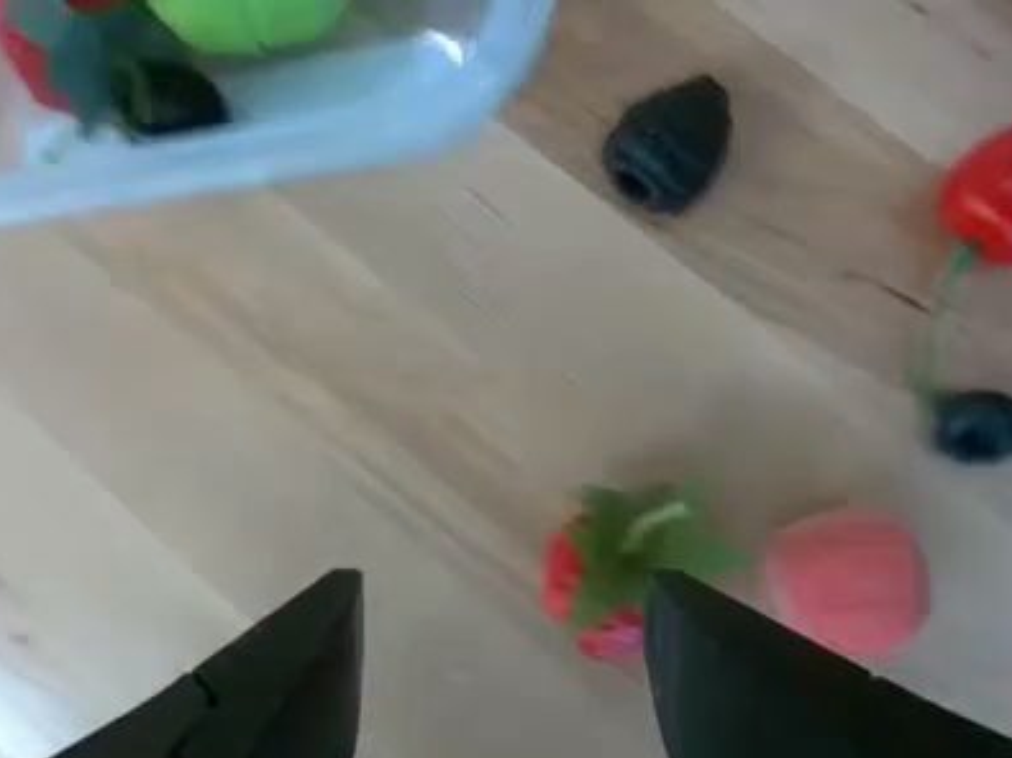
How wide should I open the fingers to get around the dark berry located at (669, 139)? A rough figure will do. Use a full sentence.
To grasp the dark berry located at (669, 139), the gripper must open about 21 millimetres.
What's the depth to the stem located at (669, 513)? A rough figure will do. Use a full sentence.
The distance between the lens and the stem located at (669, 513) is 173 millimetres.
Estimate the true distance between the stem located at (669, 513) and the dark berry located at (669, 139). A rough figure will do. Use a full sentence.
The segment joining the stem located at (669, 513) and the dark berry located at (669, 139) has a length of 73 millimetres.
